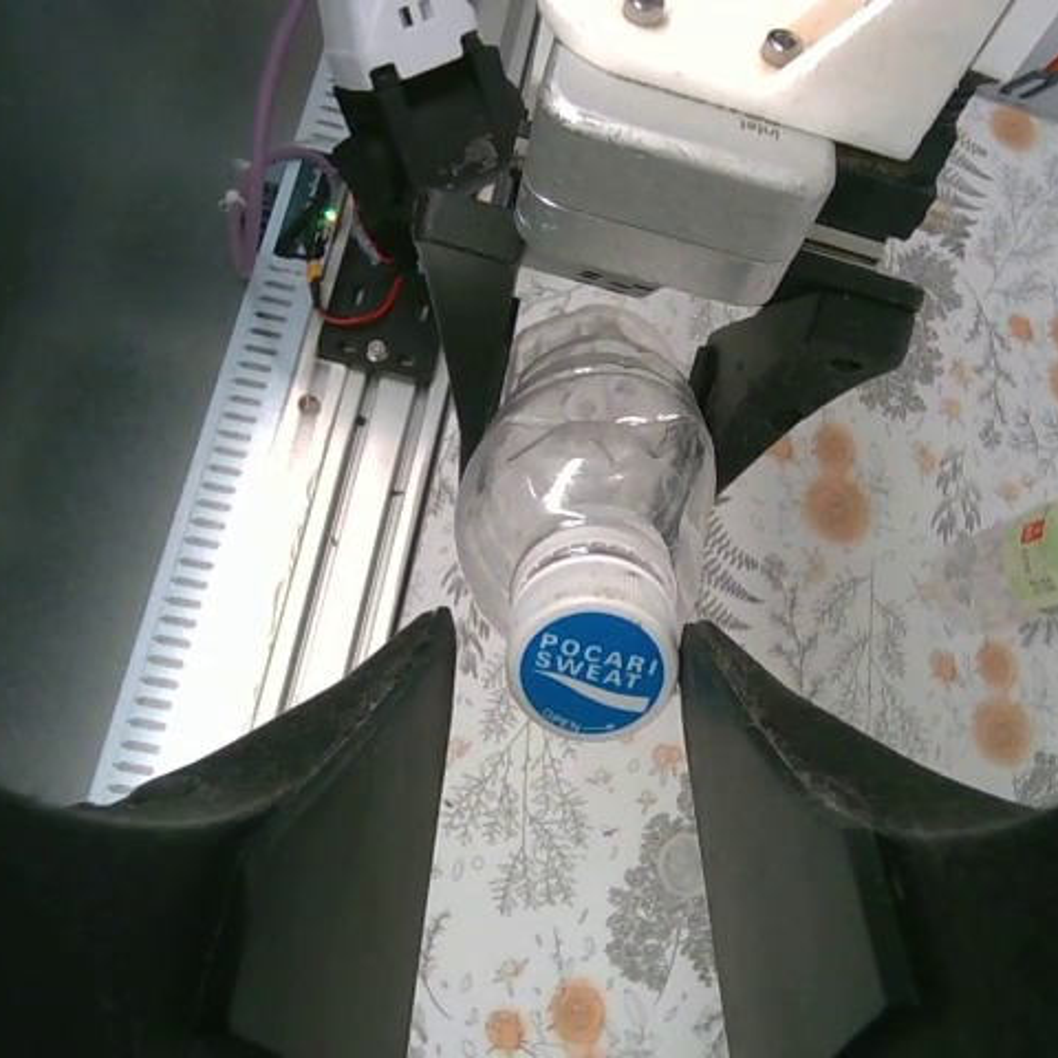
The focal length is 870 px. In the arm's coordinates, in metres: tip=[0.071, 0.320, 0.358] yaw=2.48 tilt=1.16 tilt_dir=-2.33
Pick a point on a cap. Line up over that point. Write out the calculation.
Cap: at (594, 662)
Spot straight below the gripper: (565, 636)
Offset right in the picture ≈ 0.004 m
Offset up in the picture ≈ -0.006 m
Picture right, in the arm's axes = (cos(yaw), sin(yaw)) = (cos(2.48), sin(2.48)) = (-0.789, 0.614)
Picture up, in the arm's axes = (-sin(yaw), cos(yaw)) = (-0.614, -0.789)
Move = offset right * picture right + offset up * picture up = 0.004 * (-0.789, 0.614) + (-0.006) * (-0.614, -0.789) = (0.001, 0.007) m
Goal = tip + move = (0.071, 0.320) + (0.001, 0.007) = (0.072, 0.327) m
Length of the move = sqrt(0.001^2 + 0.007^2) = 0.007 m
Already lined up (within 0.02 m)? 0.007 < 0.02, so yes
